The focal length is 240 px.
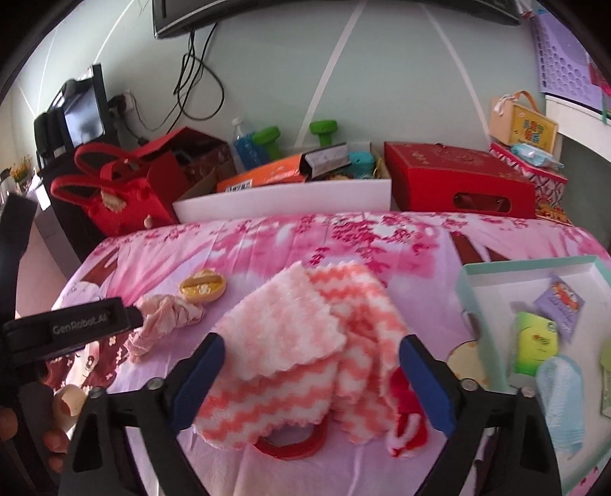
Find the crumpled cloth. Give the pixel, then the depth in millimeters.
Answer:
[164, 317], 170 millimeters

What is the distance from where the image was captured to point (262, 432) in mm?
119

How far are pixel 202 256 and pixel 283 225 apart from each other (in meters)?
0.122

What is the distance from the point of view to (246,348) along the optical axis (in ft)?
0.380

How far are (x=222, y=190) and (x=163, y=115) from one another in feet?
1.455

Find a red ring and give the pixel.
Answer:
[294,446]

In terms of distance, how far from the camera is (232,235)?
327mm

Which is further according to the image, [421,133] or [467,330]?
[421,133]

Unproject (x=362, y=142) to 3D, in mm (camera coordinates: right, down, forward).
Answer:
(145, -346, 560)

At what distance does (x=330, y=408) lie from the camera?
13.5cm

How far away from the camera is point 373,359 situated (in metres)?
0.136

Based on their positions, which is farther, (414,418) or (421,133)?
(421,133)

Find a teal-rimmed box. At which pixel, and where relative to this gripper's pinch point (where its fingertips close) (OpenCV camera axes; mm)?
(470, 275), offset (155, -31, 61)

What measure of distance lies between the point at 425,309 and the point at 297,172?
0.858 feet

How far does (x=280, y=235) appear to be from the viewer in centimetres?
31.1

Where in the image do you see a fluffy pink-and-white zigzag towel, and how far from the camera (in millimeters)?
[306,324], 130 millimeters

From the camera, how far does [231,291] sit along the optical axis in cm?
24.2

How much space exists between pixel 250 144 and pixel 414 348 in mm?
615

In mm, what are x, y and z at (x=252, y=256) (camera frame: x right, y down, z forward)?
(-69, -16, 283)

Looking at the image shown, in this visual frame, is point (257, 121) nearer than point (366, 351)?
No

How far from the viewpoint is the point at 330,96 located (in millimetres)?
490
